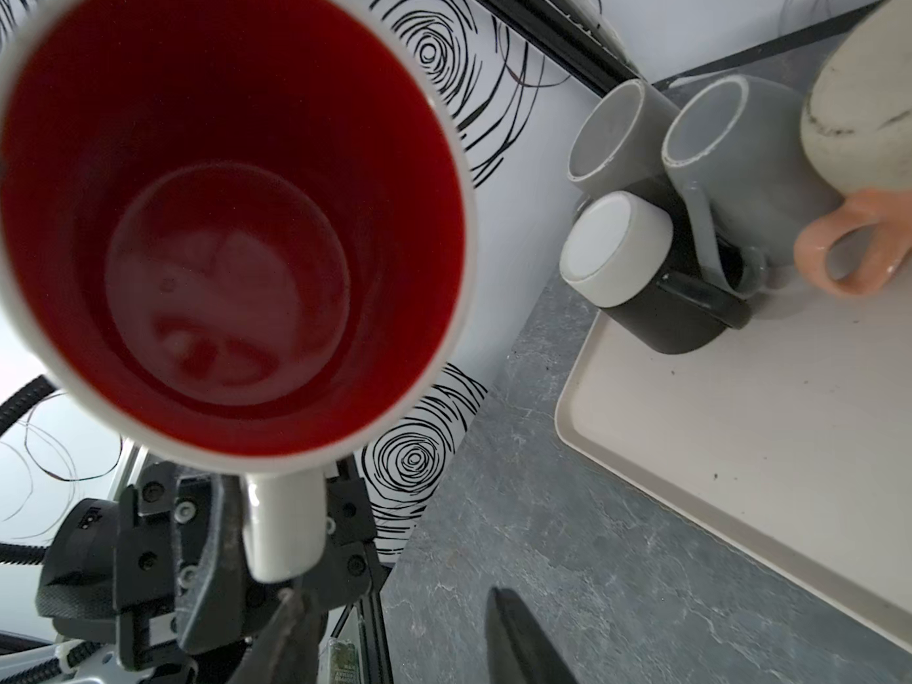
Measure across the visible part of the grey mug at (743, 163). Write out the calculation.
True size ≈ 11.9 cm
Opposite edges: (712, 83), (784, 266)
Size in the image = √((784 − 712)² + (266 − 83)²) = 197 px
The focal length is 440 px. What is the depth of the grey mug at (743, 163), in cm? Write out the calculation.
Depth = focal length × true size / size in the image = 440 × 11.9 / 197 = 26.6 cm
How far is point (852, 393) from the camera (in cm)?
23.5
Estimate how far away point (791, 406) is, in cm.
25.8
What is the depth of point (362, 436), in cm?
8.3
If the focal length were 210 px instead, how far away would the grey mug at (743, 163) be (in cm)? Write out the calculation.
Depth = focal length × true size / size in the image = 210 × 11.9 / 197 = 12.7 cm
